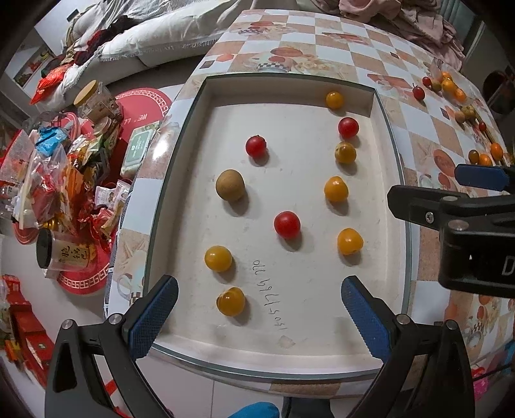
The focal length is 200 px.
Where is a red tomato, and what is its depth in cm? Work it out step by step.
Location: (286, 224)
Edge pixels: (277, 215), (297, 234)
Apparent span = sqrt((297 - 277)^2 + (234 - 215)^2) = 28 px
Real span: about 2.2 cm
Distance from the camera = focal length * real span / apparent span = 200 * 2.2 / 28 = 15.7 cm
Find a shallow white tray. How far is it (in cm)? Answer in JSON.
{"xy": [295, 330], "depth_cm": 14.6}
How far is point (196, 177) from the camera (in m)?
0.19
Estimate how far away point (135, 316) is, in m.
0.07
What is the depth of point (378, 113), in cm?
17.3
